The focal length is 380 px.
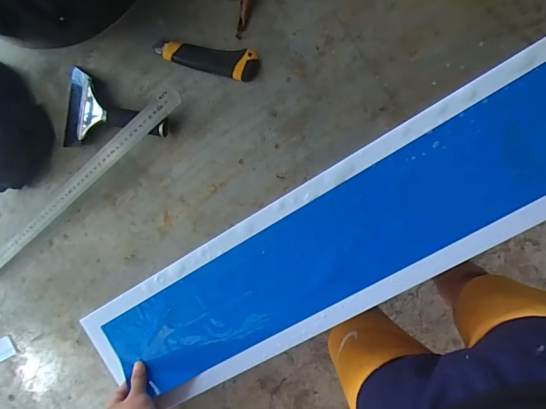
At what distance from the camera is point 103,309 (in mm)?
613

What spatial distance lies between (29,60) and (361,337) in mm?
725

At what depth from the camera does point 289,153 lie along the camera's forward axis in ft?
1.754

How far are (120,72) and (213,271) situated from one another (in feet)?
1.104

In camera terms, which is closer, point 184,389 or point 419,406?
point 419,406

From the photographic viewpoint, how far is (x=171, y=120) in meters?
0.566

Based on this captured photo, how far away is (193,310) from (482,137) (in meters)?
0.475

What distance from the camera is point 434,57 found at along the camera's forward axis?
486mm

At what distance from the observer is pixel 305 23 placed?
1.682 ft

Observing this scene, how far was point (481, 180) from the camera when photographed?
0.495m

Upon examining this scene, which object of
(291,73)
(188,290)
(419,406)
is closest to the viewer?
(419,406)

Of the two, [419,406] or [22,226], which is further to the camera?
[22,226]

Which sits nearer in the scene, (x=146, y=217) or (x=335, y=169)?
(x=335, y=169)

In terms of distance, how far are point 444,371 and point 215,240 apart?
352 mm

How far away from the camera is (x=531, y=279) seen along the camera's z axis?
1177mm

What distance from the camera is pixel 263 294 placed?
57.7cm

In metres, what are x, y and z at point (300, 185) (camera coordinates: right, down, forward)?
(0.039, -0.027, 0.534)

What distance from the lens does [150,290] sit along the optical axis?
593 millimetres

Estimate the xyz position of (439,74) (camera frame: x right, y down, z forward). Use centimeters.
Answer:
(21.5, -16.8, 48.7)

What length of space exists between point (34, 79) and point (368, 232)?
1.934ft

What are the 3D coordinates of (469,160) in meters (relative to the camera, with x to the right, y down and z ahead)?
(0.257, -0.058, 0.492)

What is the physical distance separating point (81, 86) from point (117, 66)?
6.4 centimetres

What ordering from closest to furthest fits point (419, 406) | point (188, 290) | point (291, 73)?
point (419, 406) → point (291, 73) → point (188, 290)
